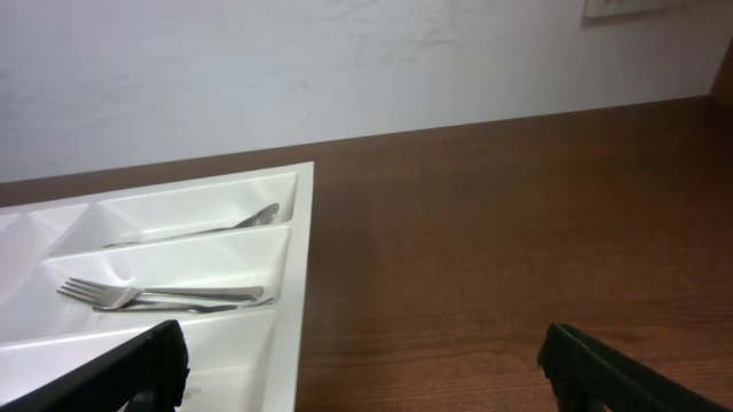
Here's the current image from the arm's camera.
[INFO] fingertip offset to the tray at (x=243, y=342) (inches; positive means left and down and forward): 3.5, 5.3, 5.3
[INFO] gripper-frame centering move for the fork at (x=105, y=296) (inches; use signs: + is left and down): 9.9, 6.3
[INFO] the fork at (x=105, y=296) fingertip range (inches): 14.5
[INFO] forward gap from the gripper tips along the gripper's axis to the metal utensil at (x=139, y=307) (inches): 8.0
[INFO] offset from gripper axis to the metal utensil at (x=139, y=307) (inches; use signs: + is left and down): 8.4, 6.3
